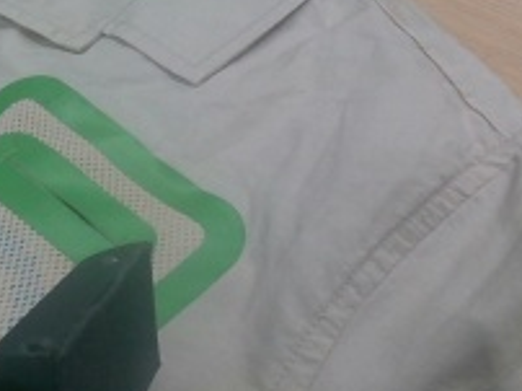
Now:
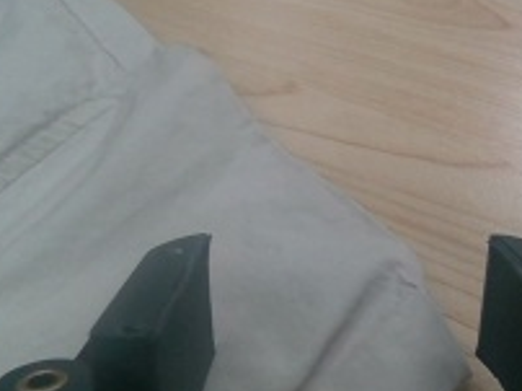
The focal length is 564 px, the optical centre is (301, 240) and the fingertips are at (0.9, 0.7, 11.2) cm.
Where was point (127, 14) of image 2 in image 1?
[486, 67]
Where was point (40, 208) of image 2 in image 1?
[445, 286]
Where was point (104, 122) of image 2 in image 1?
[491, 193]
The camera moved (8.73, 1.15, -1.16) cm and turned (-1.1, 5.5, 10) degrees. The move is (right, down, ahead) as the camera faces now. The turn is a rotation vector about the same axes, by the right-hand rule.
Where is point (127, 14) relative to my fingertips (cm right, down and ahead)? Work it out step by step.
Same point in image 1: (486, 67)
Lens distortion: small
Without the rotation = (486, 67) rotated by (1.1, -5.5, -10) degrees = (396, 35)
Disparity in x = 396 - 127 = 269 px
Pixels from centre = 396 - 301 = 95 px
Depth = (focal length * move right - pixels from centre * move ahead) / disparity = (564 * 8.73 - 95 * (-1.16)) / 269 = (4923.72 - (-110.2)) / 269 = 5033.92 / 269 = 18.7 cm
Right of the camera = (x - centre x) * depth / focal length = (127 - 301) * 18.7 / 564 = -5.8 cm
Down from the camera = (y - centre y) * depth / focal length = (14 - 240) * 18.7 / 564 = -7.5 cm
From the fingertips = (right, down, depth) - fingertips = (-5.8, -7.5, 18.7) - (0.9, 0.7, 11.2) = (-6.7, -8.2, 7.5) cm
Is that point where the fingertips would close? no
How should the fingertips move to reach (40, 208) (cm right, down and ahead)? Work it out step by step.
Same point in image 1: (445, 286)
Lens distortion: small
Without the rotation = (445, 286) rotated by (1.1, -5.5, -10) degrees = (393, 254)
Disparity in x = 393 - 40 = 353 px
Pixels from centre = 393 - 301 = 92 px
Depth = (focal length * move right - pixels from centre * move ahead) / disparity = (564 * 8.73 - 92 * (-1.16)) / 353 = (4923.72 - (-106.72)) / 353 = 5030.44 / 353 = 14.3 cm
Right of the camera = (x - centre x) * depth / focal length = (40 - 301) * 14.3 / 564 = -6.6 cm
Down from the camera = (y - centre y) * depth / focal length = (208 - 240) * 14.3 / 564 = -0.8 cm
From the fingertips = (right, down, depth) - fingertips = (-6.6, -0.8, 14.3) - (0.9, 0.7, 11.2) = (-7.5, -1.5, 3.1) cm
Is that point where the fingertips would close? no
